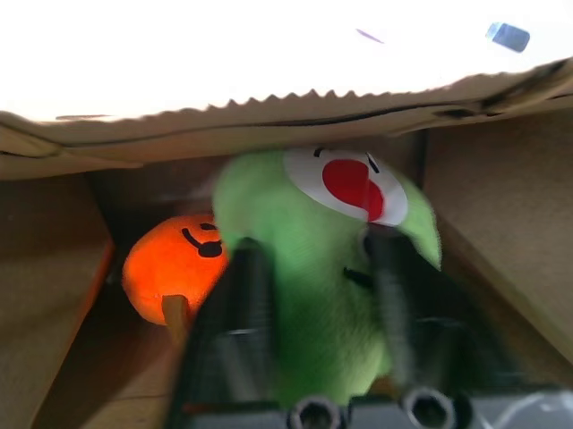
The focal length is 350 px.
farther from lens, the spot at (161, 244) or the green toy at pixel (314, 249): spot at (161, 244)
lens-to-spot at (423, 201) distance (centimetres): 12.6
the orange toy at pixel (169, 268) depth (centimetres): 15.7
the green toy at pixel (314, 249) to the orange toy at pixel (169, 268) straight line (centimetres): 9.0
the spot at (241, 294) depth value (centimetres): 7.7
